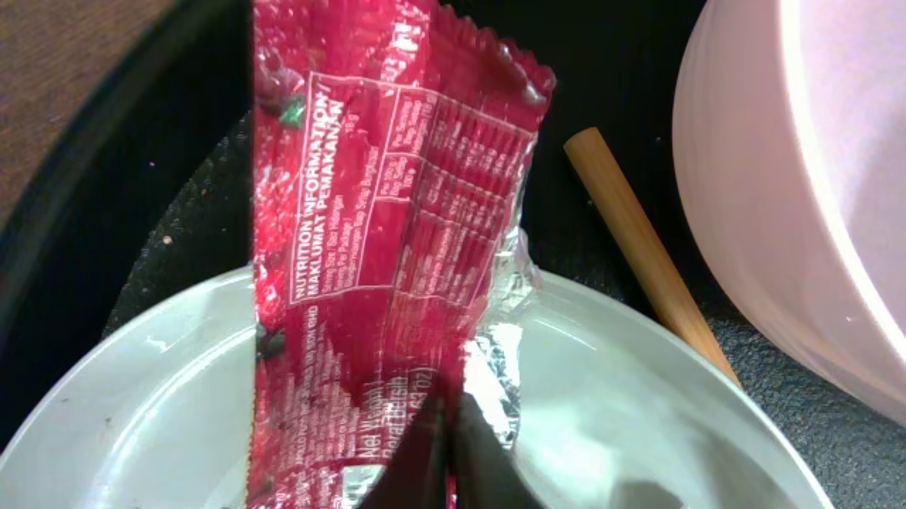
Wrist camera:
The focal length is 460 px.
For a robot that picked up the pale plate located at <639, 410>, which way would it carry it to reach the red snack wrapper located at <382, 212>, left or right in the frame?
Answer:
left
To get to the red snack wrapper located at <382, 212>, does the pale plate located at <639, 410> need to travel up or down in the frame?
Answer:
up
